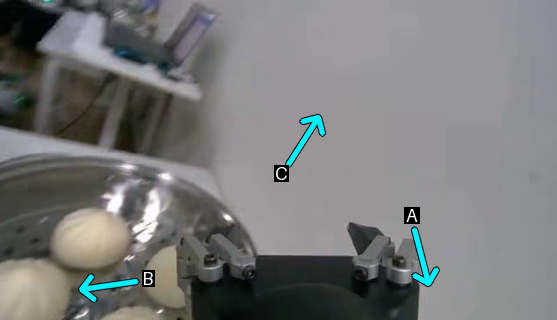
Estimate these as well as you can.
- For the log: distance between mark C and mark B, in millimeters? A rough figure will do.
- About 507 millimeters
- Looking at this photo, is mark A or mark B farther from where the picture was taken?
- Mark A
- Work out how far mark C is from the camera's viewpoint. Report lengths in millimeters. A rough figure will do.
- About 640 millimeters
